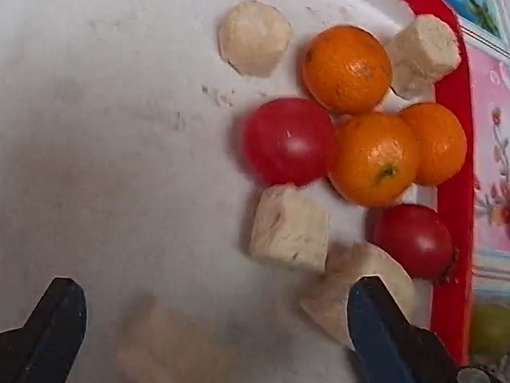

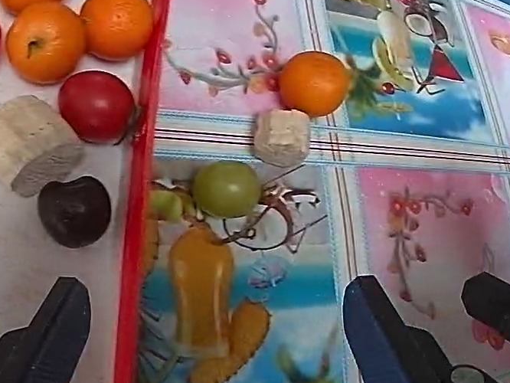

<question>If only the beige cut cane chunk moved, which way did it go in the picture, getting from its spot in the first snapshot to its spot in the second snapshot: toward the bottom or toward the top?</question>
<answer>Toward the top</answer>
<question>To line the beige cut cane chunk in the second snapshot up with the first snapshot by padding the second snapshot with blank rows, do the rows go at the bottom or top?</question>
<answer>Top</answer>
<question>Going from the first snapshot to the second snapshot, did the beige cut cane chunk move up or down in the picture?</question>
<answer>Up</answer>
